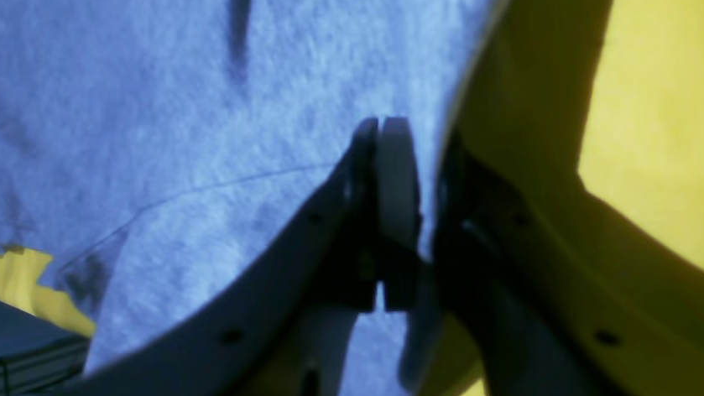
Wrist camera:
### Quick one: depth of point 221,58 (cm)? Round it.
16 centimetres, roughly.

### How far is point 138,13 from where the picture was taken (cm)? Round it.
I'd say 19 centimetres.

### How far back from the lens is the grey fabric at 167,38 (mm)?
It's roughly 183 millimetres from the lens.

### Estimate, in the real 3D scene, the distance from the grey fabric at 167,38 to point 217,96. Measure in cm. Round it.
About 4 centimetres apart.

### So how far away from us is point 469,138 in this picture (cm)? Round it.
About 11 centimetres.

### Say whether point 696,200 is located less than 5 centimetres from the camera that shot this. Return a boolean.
false

